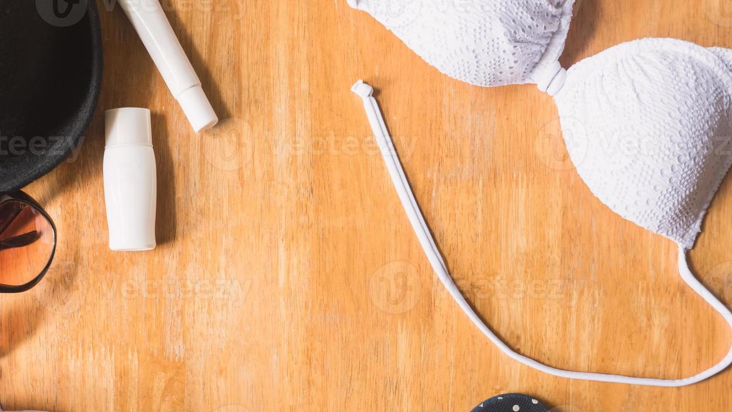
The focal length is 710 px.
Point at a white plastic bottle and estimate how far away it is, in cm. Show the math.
Pixel: (130, 180)
Opposite edges: (128, 107), (133, 251)
Size in the image = √((133 - 128)² + (251 - 107)²) = 144 px
Real size ≈ 10.1 cm
Distance = focal length × real size / size in the image = 710 × 10.1 / 144 = 49.8 cm
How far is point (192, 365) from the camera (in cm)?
52.7
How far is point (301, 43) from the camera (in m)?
0.520
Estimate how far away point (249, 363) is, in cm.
52.5
